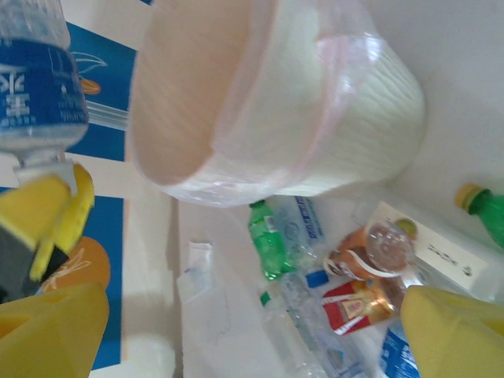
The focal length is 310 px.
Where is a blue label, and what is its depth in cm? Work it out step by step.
Position in the image: (41, 88)
Opposite edges: (44, 44), (44, 124)
Size in the image = 124 - 44 = 80 px
Physical size ~ 4.7 cm
Distance from the camera = focal length * physical size / size in the image = 310 * 4.7 / 80 = 18.2 cm
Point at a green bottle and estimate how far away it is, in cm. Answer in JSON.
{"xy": [475, 200], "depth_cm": 31.9}
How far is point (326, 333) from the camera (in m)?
0.423
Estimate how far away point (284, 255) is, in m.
0.501
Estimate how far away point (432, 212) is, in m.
0.380
